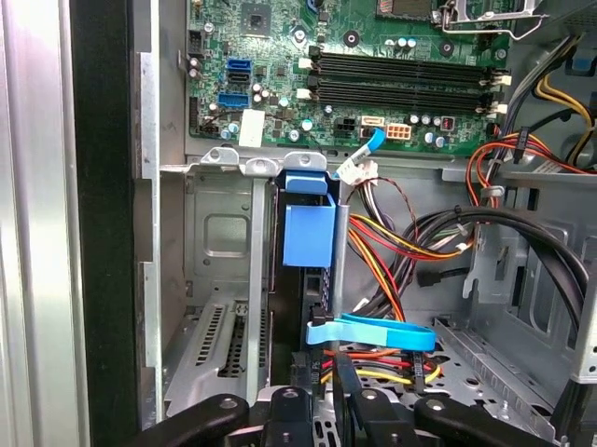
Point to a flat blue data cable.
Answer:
(382, 331)

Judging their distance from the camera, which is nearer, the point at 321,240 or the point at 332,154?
the point at 321,240

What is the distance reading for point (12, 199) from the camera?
0.293 meters

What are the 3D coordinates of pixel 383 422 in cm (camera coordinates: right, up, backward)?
(2.2, -5.0, -9.4)

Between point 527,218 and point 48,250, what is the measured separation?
362mm

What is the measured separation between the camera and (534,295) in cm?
27.4

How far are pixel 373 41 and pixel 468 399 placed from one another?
10.06 inches

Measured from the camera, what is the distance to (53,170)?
0.293 metres

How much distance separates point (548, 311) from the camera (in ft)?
0.856

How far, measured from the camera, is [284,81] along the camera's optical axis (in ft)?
0.901

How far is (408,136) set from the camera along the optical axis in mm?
283

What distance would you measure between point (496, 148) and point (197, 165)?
0.244 meters

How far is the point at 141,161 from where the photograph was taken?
13.4cm

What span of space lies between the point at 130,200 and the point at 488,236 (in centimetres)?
24.0

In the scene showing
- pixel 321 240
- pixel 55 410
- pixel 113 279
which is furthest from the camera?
pixel 55 410

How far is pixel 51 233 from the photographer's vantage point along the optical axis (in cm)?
30.1

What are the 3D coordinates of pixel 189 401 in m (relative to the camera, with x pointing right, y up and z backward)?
(-0.052, -0.083, -0.175)

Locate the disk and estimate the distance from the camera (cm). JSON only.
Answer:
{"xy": [308, 237], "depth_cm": 15.5}

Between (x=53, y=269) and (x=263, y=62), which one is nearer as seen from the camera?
(x=263, y=62)
